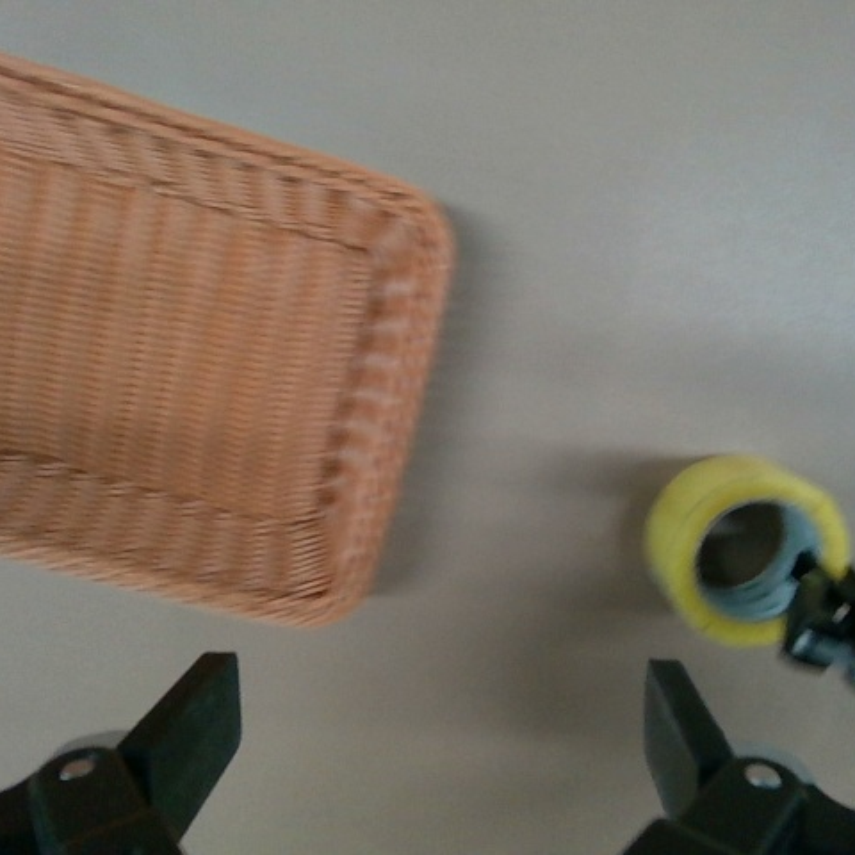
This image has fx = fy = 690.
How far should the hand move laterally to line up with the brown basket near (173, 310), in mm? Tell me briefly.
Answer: Around 172 mm left.
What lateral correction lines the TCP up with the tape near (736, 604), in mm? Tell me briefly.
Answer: From here, 166 mm right.
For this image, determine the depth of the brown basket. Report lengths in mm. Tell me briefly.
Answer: That's 398 mm.
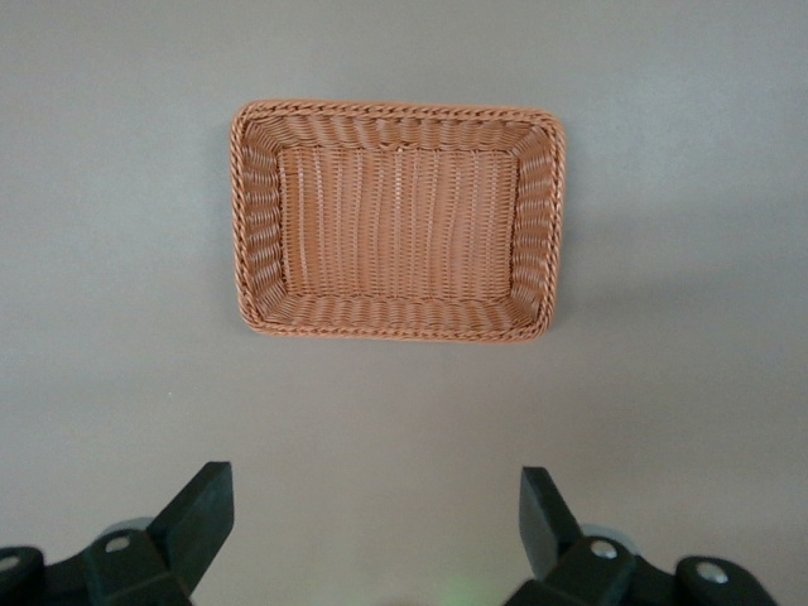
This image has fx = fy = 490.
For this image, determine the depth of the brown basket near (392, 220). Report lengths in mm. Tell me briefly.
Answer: That's 575 mm.
